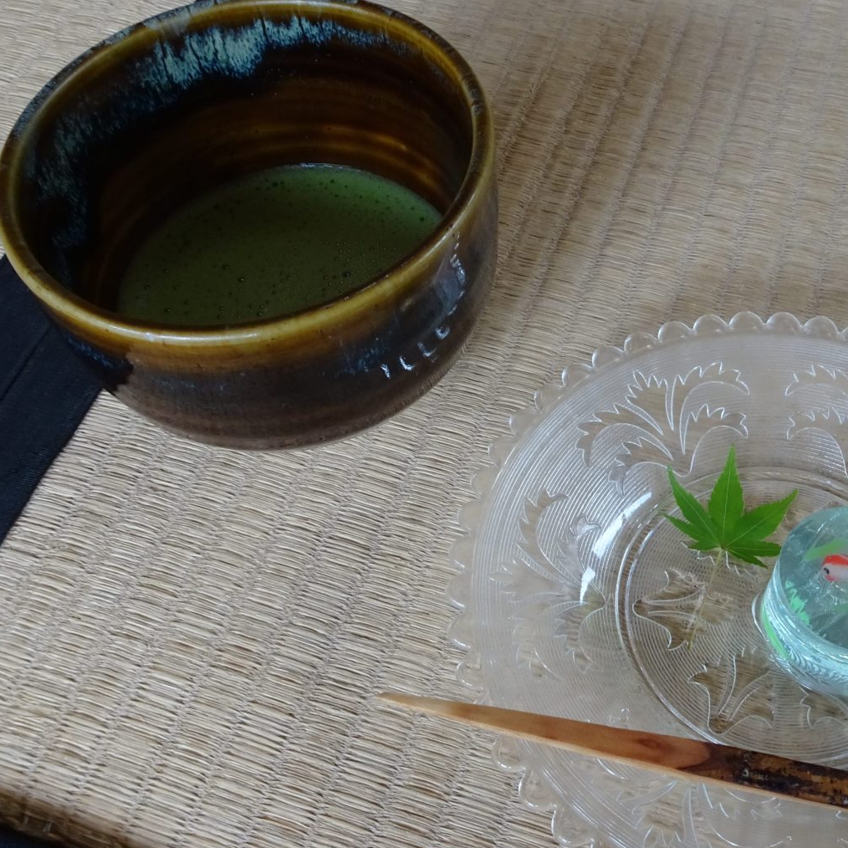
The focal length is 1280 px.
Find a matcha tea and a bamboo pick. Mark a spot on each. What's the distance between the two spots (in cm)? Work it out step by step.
Matcha tea: pixel (273, 245), depth: about 34.4 cm
Bamboo pick: pixel (830, 789), depth: about 27.0 cm
Offset in the image plane: about 18.3 cm
Depth offset = 34.4 - 27.0 = 7.4 cm
Straight-line distance = sqrt(offset in the image plane^2 + depth offset^2) = sqrt(18.3^2 + 7.4^2) = 19.7 cm
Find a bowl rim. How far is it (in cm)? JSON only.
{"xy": [293, 320], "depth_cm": 26.8}
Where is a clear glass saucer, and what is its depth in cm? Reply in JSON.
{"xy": [707, 656], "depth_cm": 31.0}
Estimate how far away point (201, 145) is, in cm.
34.5
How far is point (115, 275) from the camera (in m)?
0.335
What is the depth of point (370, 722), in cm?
30.8
